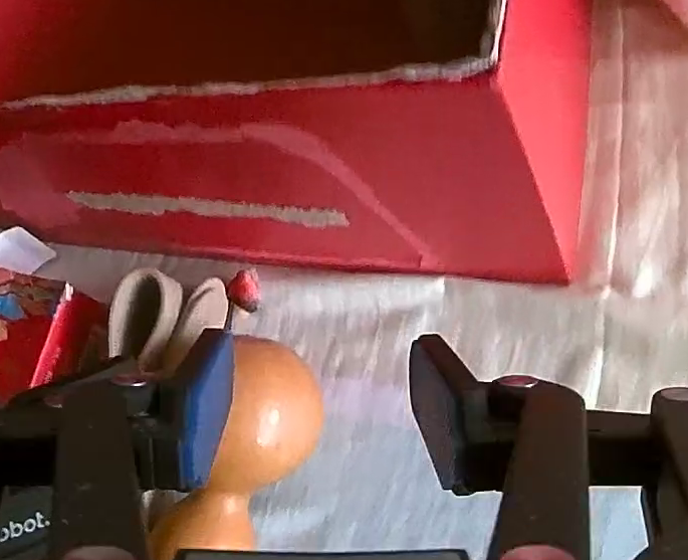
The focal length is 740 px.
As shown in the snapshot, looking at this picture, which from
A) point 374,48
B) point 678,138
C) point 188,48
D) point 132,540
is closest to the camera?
point 132,540

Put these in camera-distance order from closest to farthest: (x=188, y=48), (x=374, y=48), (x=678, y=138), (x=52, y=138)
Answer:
(x=52, y=138) < (x=678, y=138) < (x=374, y=48) < (x=188, y=48)

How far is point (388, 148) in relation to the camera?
0.188 metres

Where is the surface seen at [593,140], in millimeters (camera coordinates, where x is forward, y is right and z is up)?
(274, 96, 52)

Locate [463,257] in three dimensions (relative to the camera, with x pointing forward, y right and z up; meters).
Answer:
(0.253, 0.040, 0.007)

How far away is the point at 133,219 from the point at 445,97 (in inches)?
6.67

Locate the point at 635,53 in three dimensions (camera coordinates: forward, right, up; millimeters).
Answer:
(278, 119, 88)

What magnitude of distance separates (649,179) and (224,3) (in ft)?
0.807

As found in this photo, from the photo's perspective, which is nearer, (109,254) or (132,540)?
(132,540)

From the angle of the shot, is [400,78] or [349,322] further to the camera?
[349,322]

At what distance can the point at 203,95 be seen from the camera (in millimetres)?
182

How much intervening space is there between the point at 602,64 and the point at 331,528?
0.680ft

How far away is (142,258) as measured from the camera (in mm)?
341

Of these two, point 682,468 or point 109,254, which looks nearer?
point 682,468

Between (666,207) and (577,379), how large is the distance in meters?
0.070

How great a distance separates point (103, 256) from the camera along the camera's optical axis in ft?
1.148

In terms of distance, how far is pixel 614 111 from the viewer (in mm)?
274

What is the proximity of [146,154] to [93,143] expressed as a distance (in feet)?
0.057

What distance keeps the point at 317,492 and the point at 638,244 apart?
145 millimetres

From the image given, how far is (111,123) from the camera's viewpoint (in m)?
0.206

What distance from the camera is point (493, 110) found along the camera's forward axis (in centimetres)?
16.2

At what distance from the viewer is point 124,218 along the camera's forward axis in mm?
290

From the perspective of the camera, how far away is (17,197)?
0.300 meters
